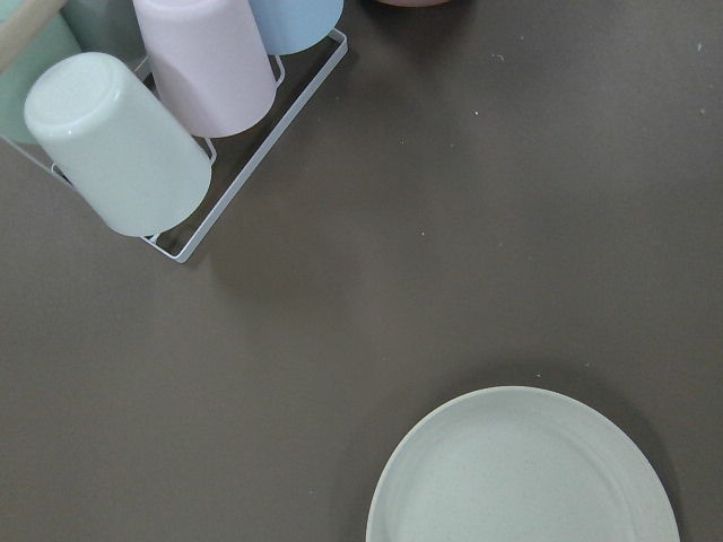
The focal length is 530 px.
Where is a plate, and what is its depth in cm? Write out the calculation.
Position in the image: (505, 463)
Opposite edges: (388, 464), (649, 464)
Size in pixels = 649 - 388 = 261 px
Real size ~ 17.4 cm
Distance = focal length * real size / size in pixels = 530 * 17.4 / 261 = 35.3 cm
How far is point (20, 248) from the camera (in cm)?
41.6
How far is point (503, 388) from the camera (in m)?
0.361
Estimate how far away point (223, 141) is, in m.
0.426
